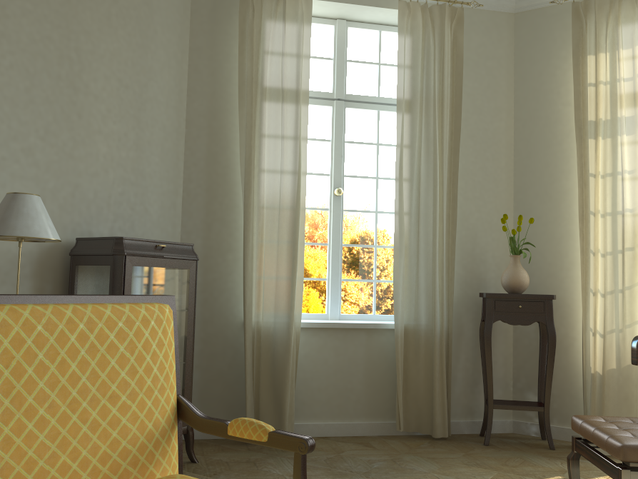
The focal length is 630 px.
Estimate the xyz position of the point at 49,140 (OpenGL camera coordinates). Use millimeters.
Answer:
(-1621, 597, -3802)

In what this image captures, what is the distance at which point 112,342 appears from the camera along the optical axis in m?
1.84

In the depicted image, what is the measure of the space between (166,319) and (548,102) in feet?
13.6

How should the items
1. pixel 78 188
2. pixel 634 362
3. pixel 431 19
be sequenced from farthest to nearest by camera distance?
pixel 431 19 > pixel 78 188 > pixel 634 362

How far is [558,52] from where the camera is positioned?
5.15m

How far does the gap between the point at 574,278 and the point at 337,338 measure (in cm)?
191

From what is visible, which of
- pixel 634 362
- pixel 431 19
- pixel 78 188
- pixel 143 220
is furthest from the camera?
pixel 431 19

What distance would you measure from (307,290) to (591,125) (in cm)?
254

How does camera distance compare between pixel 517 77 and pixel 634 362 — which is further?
pixel 517 77

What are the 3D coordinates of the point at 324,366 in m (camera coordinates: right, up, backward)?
(0.04, -0.97, -4.84)

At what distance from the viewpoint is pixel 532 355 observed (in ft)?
16.7

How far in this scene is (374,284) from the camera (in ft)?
17.3

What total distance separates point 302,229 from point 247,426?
2.88 meters

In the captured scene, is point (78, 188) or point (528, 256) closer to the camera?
point (78, 188)

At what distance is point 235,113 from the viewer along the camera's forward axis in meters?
4.83

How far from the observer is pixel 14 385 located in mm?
1573

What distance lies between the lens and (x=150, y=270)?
3.73m

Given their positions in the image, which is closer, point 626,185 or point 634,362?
point 634,362

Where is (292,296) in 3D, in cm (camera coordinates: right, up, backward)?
(-19, -41, -454)

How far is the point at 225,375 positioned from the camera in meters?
4.69

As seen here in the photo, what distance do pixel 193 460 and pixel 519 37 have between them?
4.19 metres

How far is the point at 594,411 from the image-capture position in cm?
461

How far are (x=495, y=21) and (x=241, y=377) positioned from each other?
3.58 m
